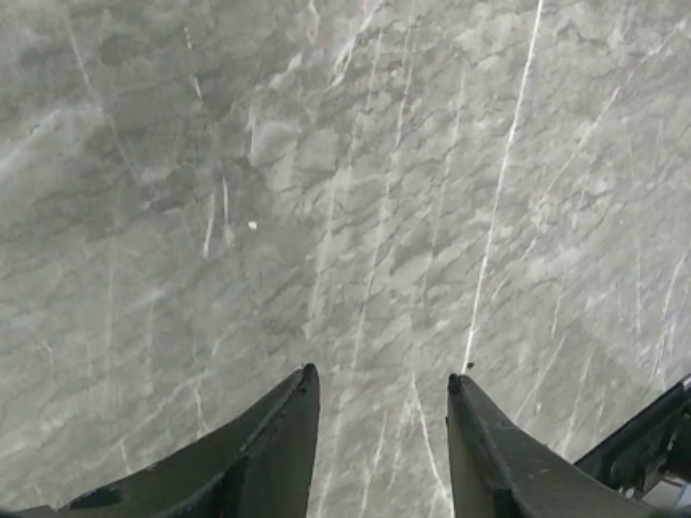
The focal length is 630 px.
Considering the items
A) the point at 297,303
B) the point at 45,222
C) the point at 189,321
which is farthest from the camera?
the point at 297,303

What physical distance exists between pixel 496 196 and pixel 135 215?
0.19 meters

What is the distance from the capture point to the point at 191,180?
0.24 m

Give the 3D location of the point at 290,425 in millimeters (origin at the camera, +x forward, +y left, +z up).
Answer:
(112, 10, -30)

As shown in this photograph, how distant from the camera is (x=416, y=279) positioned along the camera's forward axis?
31.7 centimetres

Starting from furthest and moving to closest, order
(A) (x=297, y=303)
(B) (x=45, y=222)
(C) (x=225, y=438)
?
(A) (x=297, y=303) > (B) (x=45, y=222) > (C) (x=225, y=438)

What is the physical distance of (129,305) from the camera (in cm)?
24.1

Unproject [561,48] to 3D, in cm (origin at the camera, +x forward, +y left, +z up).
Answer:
(33.6, -11.7, 11.3)

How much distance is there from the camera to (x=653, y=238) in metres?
0.44

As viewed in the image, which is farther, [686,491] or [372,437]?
[686,491]

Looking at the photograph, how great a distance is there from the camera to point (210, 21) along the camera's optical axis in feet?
0.77

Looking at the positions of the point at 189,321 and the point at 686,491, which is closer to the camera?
the point at 189,321

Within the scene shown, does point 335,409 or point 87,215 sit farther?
point 335,409

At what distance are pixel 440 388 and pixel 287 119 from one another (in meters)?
0.17

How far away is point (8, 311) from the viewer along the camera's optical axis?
8.63 inches

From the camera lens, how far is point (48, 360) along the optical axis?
22.9 centimetres

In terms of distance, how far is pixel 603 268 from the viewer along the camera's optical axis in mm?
409

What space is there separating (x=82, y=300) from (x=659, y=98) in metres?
0.36

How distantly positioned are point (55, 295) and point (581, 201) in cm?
29.1

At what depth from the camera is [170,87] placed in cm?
23.2

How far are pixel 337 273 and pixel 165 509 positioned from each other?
8.72 inches

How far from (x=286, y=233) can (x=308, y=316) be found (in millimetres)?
41

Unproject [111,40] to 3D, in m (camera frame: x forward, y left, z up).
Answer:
(0.218, 0.076, 0.071)
